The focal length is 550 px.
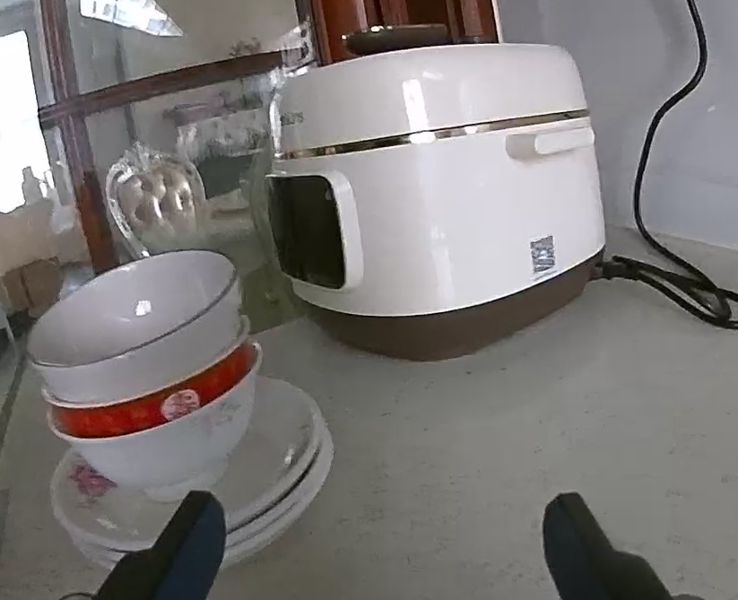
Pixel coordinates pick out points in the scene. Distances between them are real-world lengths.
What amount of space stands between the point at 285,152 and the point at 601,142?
31.9 centimetres

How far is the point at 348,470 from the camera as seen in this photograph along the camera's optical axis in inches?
11.34

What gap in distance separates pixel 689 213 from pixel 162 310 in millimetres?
437

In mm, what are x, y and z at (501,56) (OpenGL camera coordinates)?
(86, 164, -332)

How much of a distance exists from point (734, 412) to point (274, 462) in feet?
0.850

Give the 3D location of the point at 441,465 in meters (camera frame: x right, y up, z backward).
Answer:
(0.038, -0.087, -0.278)

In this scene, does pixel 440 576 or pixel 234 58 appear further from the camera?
pixel 234 58

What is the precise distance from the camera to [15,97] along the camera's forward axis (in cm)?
49.1

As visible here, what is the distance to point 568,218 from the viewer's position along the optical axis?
14.74 inches

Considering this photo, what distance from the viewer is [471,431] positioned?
30.2 centimetres

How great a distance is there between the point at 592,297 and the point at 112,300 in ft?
1.208

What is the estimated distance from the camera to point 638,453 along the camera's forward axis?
252 mm

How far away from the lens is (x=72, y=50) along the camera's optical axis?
20.26 inches

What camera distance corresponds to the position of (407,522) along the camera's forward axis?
0.243 meters

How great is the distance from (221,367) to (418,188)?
0.173 meters

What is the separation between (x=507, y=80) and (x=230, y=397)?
263mm

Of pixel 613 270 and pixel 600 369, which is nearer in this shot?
pixel 600 369

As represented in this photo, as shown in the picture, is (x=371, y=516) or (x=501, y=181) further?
(x=501, y=181)

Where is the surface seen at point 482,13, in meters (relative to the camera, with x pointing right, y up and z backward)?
(0.127, 0.334, -0.563)

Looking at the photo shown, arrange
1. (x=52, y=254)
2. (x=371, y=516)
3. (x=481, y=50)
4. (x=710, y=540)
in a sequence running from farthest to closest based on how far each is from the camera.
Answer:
(x=52, y=254)
(x=481, y=50)
(x=371, y=516)
(x=710, y=540)

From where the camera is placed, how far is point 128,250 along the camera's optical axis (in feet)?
1.980

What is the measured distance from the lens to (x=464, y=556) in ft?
0.704

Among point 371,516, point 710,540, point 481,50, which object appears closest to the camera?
point 710,540
